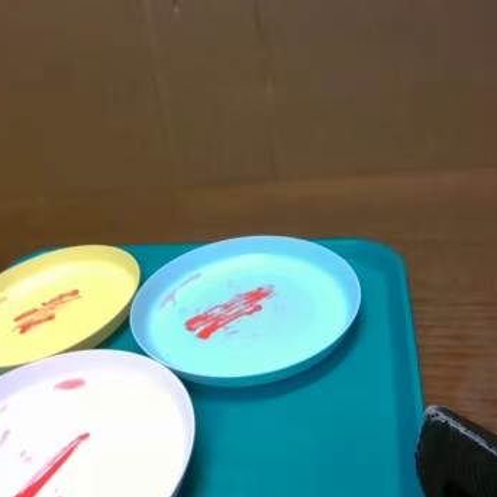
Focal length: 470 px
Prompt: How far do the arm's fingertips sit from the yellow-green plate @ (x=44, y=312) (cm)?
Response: 40 cm.

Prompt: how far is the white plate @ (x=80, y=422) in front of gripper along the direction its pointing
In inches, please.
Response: 7 in.

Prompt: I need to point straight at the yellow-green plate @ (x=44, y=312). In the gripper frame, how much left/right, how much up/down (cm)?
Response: 15 cm to the left, then 17 cm down.

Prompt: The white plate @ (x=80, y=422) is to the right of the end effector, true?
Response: No.

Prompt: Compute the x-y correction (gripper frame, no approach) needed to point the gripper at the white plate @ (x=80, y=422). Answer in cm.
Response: 8 cm to the left, then 17 cm down.

